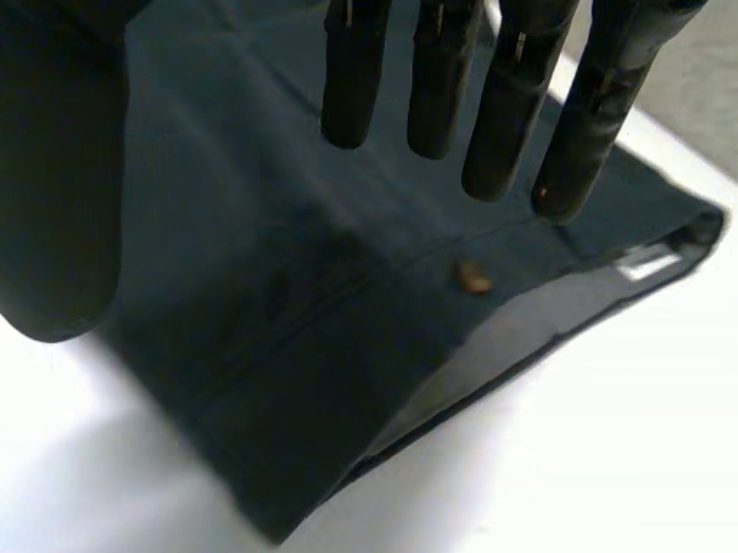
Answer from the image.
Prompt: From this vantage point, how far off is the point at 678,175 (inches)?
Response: Approximately 22.2 in

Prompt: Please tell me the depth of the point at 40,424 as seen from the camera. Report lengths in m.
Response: Approximately 0.159 m

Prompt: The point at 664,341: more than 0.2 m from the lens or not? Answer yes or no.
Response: Yes

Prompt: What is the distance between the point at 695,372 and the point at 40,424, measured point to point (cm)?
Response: Approximately 30.1 cm

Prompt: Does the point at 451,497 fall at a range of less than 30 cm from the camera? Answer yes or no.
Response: Yes

